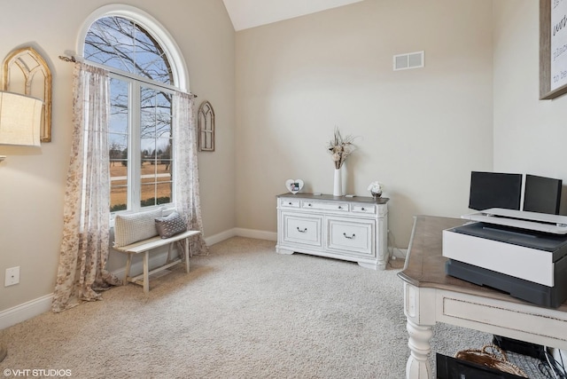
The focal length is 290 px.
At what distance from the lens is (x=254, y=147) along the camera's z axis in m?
4.57

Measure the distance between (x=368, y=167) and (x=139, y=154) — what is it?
9.18 feet

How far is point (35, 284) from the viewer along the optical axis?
2.29 meters

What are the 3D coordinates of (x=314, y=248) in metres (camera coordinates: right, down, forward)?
(0.39, 0.77, 3.68)

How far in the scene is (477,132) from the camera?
324 cm

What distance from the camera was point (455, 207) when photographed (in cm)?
337

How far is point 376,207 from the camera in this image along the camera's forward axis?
10.7 feet

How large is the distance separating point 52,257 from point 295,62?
3.71 m

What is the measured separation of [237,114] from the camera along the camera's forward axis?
15.3 feet

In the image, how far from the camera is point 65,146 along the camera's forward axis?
242cm

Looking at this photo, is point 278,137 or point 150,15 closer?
point 150,15

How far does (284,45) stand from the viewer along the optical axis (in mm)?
4293

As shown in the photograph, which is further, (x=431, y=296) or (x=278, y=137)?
(x=278, y=137)

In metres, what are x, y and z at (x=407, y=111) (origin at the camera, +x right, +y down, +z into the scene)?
(1.54, -0.97, 3.56)

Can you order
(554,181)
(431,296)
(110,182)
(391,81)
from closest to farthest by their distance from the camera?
1. (431,296)
2. (554,181)
3. (110,182)
4. (391,81)

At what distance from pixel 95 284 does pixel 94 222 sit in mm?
584

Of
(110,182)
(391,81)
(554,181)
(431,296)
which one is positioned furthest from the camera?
(391,81)

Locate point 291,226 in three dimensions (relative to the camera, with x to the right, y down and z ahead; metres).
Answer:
(0.10, 0.50, 3.83)

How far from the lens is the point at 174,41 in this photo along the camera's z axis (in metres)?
3.48

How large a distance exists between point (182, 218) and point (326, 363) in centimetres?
240

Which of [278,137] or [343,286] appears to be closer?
[343,286]

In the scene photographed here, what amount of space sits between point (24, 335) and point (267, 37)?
4.42m

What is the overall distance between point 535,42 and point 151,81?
3.50m
